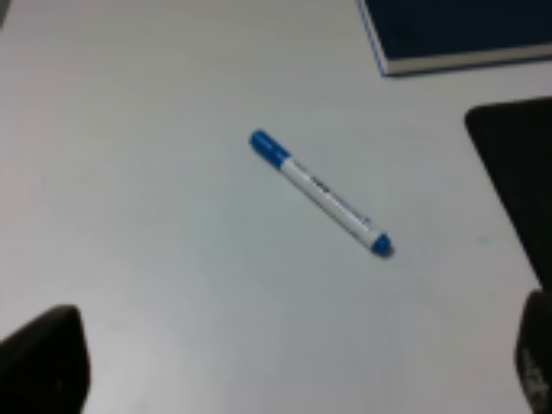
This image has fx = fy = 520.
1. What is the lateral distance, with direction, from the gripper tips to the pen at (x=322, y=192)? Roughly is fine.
Right: 1 inch.
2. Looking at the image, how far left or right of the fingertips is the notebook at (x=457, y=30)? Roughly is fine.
Right: 6 inches.
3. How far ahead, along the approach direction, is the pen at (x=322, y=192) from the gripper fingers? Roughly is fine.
10 inches.
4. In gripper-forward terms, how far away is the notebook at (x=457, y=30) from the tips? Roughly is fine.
16 inches.
